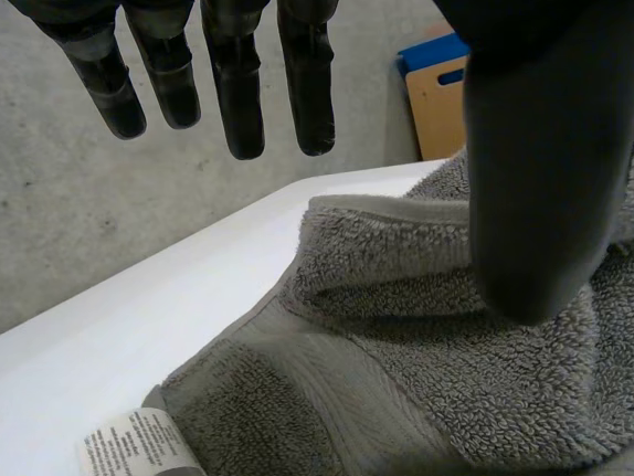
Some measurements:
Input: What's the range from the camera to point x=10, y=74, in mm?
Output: 569 mm
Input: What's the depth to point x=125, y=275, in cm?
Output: 64.3 cm
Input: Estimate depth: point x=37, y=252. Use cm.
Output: 58.7 cm
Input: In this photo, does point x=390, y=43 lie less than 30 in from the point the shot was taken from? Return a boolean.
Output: false
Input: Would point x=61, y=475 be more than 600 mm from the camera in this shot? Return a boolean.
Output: false
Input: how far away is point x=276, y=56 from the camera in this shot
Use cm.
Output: 94.1 cm
